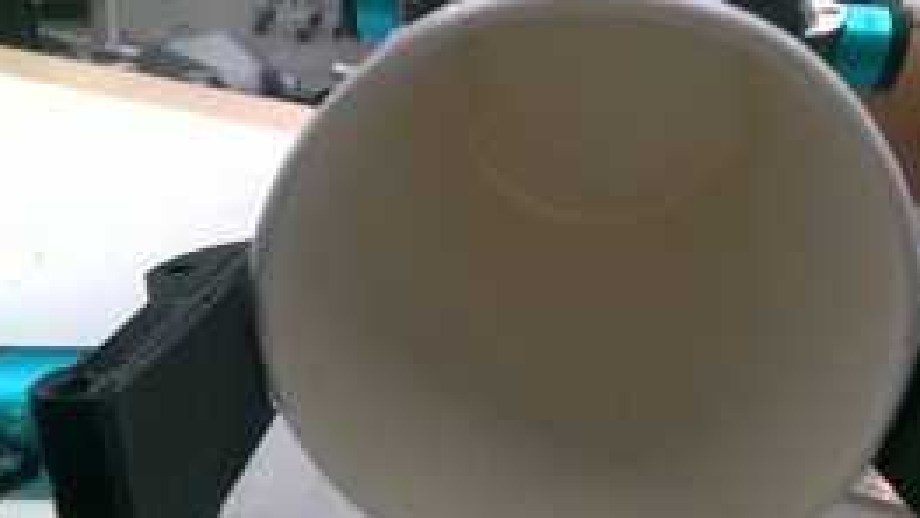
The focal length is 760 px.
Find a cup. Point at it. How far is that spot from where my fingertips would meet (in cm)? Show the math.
Where the fingertips would meet: at (547, 329), depth ≈ 11.4 cm
Cup: at (582, 281), depth ≈ 13.9 cm
Forward = object depth − fingertip depth = 13.9 − 11.4 = 2.5 cm
Right of the fingertips ≈ 0.9 cm
Down from the fingertips ≈ -0.7 cm
Straight-line distance = √(forward² + right² + down²) = √(2.5² + 0.9² + (-0.7)²) = 2.7 cm
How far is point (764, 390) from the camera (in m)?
0.102
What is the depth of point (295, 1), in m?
3.329
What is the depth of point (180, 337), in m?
0.077
